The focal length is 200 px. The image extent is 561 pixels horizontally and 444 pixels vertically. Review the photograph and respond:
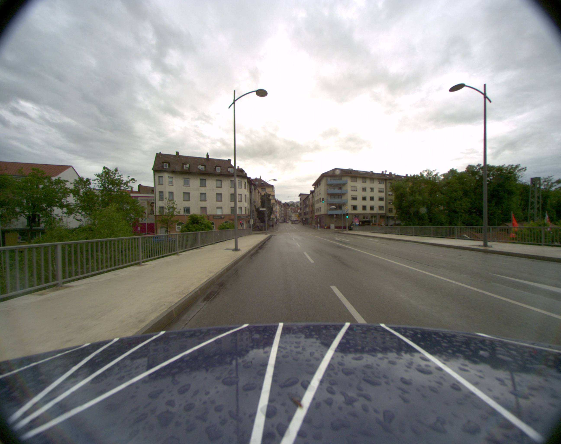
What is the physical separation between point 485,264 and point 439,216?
154 feet

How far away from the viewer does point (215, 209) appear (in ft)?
148

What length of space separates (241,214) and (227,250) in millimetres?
35754

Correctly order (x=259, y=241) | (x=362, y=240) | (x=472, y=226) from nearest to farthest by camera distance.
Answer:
(x=259, y=241) → (x=362, y=240) → (x=472, y=226)

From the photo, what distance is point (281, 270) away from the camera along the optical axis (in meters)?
9.30

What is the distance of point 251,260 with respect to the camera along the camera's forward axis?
9.46m

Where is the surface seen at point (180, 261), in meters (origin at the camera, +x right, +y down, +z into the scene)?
(-4.83, 1.81, 9.44)

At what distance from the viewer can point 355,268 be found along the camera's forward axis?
28.8 ft

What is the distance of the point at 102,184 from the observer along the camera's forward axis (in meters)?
28.9

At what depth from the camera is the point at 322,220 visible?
210 ft

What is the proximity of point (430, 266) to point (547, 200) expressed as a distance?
9997cm

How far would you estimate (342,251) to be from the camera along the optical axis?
15.2 meters

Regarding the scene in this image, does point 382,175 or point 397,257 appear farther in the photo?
point 382,175

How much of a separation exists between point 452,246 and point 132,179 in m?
39.9

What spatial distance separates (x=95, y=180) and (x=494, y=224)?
8893 cm

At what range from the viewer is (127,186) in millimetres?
29555

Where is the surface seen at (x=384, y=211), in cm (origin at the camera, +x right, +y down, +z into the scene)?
(3415, -437, 6560)

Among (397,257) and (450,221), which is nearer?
(397,257)

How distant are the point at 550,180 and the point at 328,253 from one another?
99412 mm

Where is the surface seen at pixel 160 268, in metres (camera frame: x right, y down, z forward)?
(-4.43, 1.60, 7.20)

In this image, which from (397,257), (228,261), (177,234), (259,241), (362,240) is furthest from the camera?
(177,234)

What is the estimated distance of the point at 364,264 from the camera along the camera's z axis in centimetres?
977

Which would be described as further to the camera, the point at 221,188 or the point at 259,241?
the point at 221,188
